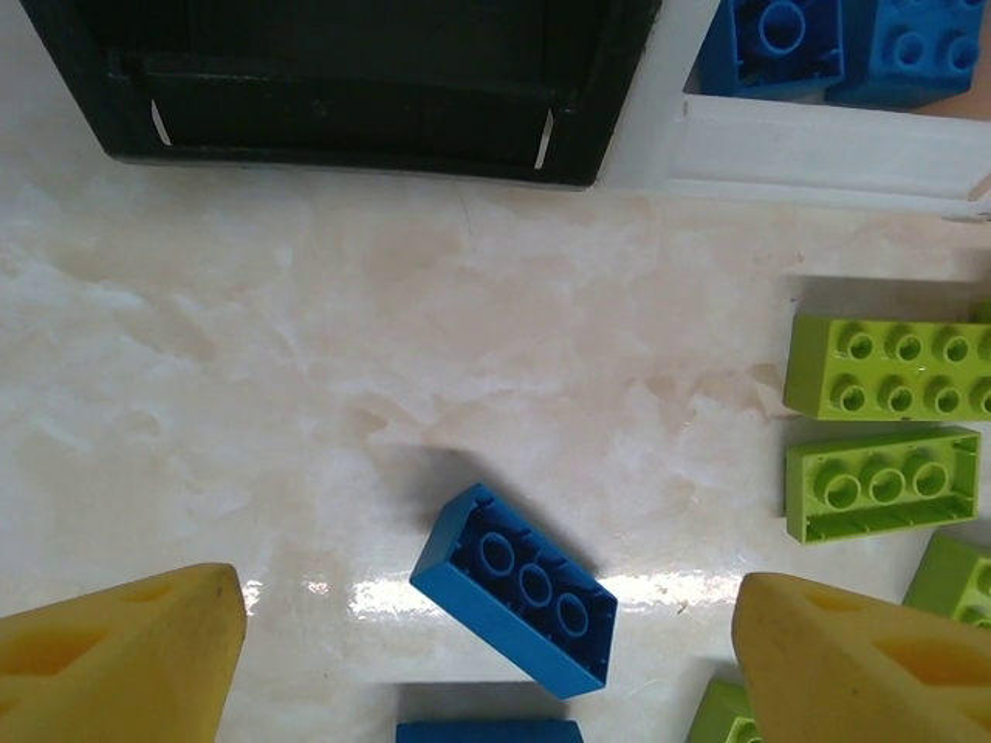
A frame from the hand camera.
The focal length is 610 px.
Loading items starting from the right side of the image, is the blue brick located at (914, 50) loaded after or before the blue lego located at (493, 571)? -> Before.
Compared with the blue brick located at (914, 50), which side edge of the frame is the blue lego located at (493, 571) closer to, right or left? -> Left.
